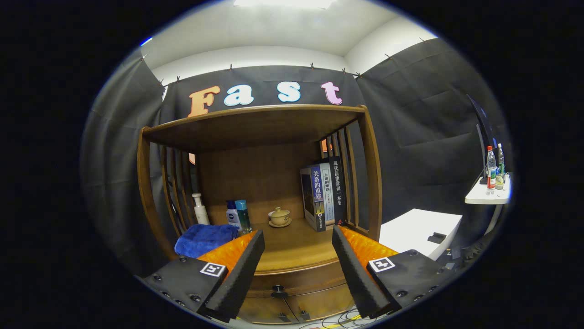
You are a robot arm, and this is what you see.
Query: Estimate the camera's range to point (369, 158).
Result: ~378 mm
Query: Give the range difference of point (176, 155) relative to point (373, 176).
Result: ~70 mm
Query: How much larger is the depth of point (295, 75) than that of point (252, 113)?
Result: ~709 mm
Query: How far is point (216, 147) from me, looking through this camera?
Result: ~548 mm
